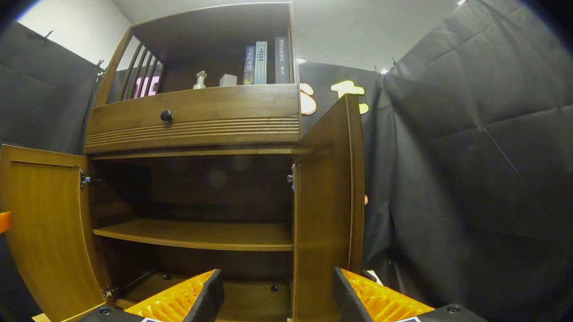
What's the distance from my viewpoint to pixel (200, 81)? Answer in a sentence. The depth at pixel (200, 81) is 27.5 inches.
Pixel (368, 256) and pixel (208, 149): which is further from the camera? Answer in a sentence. Checking pixel (368, 256) against pixel (208, 149), the farther from the camera turns out to be pixel (368, 256).
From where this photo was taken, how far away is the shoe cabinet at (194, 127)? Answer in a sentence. Judging by eye, the shoe cabinet at (194, 127) is 16.1 inches from the camera.
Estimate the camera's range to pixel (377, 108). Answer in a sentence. From where the picture was taken, pixel (377, 108) is about 50.2 inches away.
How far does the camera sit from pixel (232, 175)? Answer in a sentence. The estimated depth of pixel (232, 175) from the camera is 31.1 inches.
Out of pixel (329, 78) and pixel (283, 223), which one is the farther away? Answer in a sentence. Of pixel (329, 78) and pixel (283, 223), the more distant from the viewpoint is pixel (329, 78).
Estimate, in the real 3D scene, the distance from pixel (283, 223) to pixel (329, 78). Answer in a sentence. In the real scene, pixel (283, 223) and pixel (329, 78) are separated by 43.9 inches, point to point.
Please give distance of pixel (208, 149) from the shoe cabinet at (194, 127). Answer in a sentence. The direct distance between pixel (208, 149) and the shoe cabinet at (194, 127) works out to 2.3 inches.
